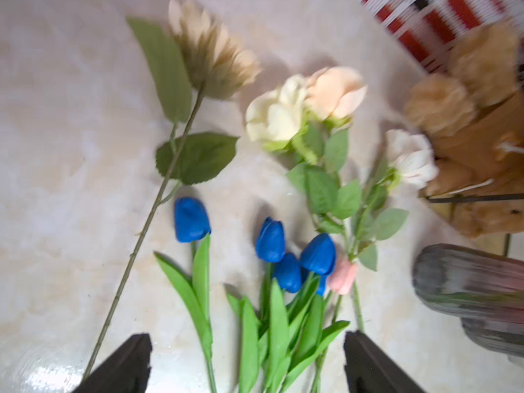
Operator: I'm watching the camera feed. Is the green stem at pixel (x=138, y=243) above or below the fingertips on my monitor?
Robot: above
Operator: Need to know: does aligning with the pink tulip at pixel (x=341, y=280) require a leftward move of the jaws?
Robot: nope
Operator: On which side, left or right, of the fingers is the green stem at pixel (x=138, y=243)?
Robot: left
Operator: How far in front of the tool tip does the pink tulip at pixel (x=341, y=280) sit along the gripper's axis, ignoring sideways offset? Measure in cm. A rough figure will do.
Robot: 17 centimeters
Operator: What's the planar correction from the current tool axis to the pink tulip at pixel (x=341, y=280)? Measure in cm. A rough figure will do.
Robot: right 11 centimeters, down 12 centimeters
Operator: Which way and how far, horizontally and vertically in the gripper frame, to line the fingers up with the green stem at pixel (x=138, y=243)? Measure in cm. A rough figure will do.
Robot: left 10 centimeters, down 4 centimeters
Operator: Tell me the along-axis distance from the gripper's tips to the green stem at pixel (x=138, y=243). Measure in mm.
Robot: 129 millimeters
